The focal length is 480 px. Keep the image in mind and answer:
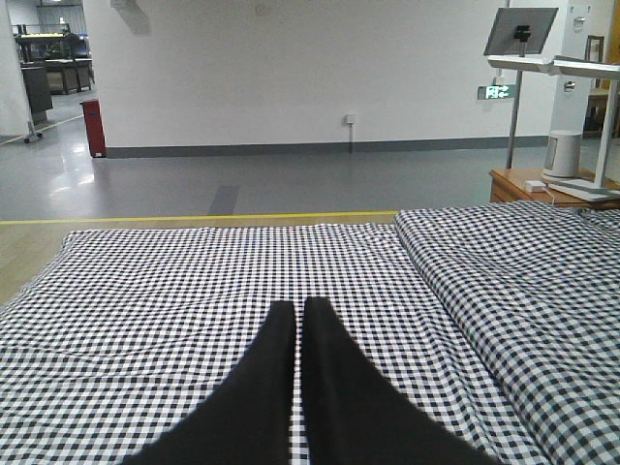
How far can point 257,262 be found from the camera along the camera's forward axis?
49.36 inches

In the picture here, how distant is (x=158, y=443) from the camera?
63 millimetres

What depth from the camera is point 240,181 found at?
3790 millimetres

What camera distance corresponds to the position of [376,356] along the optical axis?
869 mm

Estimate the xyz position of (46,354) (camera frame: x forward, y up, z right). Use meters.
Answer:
(0.906, -0.265, -0.467)

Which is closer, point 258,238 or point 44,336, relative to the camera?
point 44,336

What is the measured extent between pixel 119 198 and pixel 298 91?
192.9cm

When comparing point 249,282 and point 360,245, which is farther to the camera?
point 360,245

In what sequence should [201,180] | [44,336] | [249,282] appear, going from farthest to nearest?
[201,180] > [249,282] > [44,336]

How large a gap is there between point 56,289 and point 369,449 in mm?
1251

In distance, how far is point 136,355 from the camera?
0.886 m

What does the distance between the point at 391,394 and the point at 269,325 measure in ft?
0.107

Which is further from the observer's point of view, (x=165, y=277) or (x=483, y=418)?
(x=165, y=277)

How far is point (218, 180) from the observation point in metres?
3.840

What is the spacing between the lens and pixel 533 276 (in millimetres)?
1012

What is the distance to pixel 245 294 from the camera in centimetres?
109.2

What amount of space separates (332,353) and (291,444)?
643mm

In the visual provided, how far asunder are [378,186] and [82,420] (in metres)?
3.045

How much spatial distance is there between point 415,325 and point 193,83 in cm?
393.8

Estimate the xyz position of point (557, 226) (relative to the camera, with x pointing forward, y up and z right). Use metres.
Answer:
(1.207, -0.036, 0.645)

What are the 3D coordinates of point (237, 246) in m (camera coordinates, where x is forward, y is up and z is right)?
(1.358, -0.098, -0.170)

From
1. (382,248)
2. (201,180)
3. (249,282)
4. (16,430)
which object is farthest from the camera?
(201,180)

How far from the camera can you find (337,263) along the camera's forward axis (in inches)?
48.65
